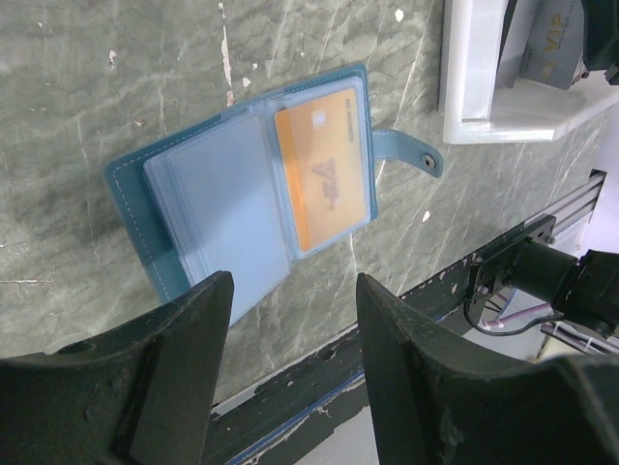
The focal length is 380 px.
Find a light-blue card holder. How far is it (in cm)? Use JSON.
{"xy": [242, 194], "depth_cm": 18.5}
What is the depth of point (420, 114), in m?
0.271
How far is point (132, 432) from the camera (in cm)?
6.8
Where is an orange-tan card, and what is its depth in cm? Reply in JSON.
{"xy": [324, 165], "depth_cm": 21.8}
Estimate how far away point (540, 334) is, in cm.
76.3
